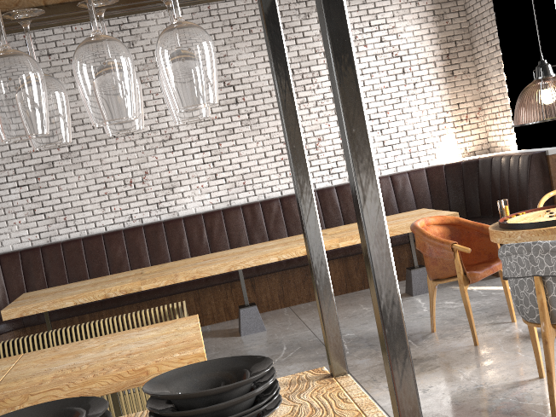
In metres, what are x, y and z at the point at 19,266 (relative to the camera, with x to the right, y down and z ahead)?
(-2.74, 0.62, 8.14)

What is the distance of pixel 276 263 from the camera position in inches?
315

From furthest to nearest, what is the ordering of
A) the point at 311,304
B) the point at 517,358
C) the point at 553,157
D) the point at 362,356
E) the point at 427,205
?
the point at 427,205
the point at 311,304
the point at 553,157
the point at 362,356
the point at 517,358

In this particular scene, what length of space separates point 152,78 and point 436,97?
11.2 ft

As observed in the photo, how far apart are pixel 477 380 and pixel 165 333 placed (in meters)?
1.93

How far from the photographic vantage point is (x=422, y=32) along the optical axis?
30.0 ft

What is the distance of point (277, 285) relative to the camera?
316 inches

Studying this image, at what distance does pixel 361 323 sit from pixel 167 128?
3.52 metres

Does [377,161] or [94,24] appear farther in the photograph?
[377,161]

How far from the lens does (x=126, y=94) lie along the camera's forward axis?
126 cm

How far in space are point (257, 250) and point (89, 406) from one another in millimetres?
5657

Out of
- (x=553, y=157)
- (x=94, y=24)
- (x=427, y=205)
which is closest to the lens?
(x=94, y=24)

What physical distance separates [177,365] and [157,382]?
202cm

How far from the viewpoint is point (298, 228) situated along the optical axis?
8.49 meters

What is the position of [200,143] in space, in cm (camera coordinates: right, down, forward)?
(-89, -75, 884)

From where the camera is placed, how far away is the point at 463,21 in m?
9.22

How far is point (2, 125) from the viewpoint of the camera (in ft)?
4.04

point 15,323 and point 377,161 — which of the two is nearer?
point 15,323

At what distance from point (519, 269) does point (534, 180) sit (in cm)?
380

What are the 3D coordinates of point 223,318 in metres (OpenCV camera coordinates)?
(-0.57, 1.16, 7.96)

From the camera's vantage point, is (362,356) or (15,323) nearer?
(362,356)

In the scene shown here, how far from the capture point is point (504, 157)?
314 inches

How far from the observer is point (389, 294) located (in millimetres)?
1175
